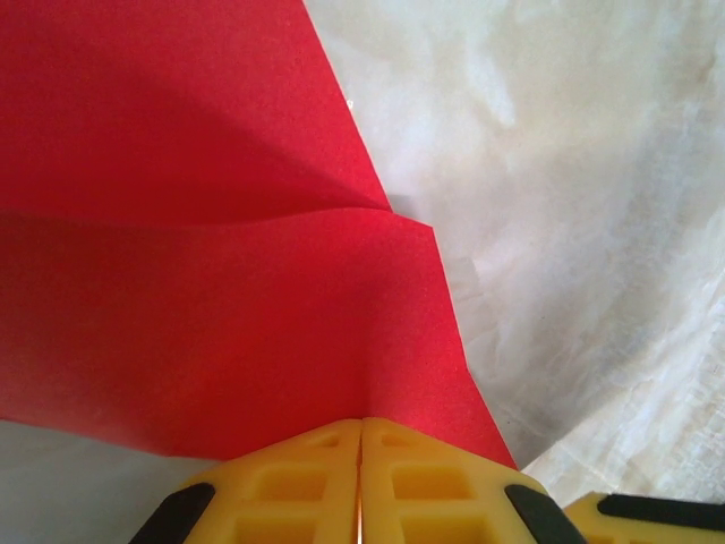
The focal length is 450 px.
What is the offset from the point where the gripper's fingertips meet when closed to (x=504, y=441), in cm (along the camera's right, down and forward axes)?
(4.3, 1.4, 3.7)

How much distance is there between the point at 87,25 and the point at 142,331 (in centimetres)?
3.7

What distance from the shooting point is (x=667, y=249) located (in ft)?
0.49

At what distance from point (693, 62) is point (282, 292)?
0.13 metres

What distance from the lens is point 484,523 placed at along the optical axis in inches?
2.24

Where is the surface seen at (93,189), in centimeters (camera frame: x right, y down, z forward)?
(-3.1, -1.0, 5.3)

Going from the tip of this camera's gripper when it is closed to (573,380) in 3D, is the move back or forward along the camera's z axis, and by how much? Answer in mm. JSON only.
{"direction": "forward", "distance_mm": 49}

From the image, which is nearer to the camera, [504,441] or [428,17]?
[428,17]

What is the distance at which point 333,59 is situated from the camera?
6.4 centimetres

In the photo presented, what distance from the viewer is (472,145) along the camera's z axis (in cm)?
8.5

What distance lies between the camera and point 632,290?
146 millimetres

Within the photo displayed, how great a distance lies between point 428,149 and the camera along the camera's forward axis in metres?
0.08

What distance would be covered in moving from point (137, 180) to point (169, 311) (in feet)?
0.06

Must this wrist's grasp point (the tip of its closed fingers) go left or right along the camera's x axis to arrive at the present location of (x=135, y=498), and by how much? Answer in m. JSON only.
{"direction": "left", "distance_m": 0.036}

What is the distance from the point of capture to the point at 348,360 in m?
0.08

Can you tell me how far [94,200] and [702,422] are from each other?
1.058ft

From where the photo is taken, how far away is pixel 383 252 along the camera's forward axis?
8.0cm

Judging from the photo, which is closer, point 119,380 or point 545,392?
point 119,380

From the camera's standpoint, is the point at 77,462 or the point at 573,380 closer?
the point at 77,462

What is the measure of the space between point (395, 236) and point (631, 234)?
0.09 m

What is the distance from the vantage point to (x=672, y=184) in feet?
0.45

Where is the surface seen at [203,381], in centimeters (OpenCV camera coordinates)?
(-2.3, 1.6, 6.9)

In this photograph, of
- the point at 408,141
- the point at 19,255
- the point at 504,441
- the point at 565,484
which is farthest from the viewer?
the point at 565,484

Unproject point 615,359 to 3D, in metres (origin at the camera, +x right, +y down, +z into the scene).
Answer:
(0.092, 0.030, 0.156)

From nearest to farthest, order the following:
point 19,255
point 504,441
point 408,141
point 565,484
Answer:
point 19,255
point 408,141
point 504,441
point 565,484

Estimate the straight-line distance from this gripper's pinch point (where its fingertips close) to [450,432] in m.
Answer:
0.03

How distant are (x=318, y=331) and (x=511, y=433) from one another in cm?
8.4
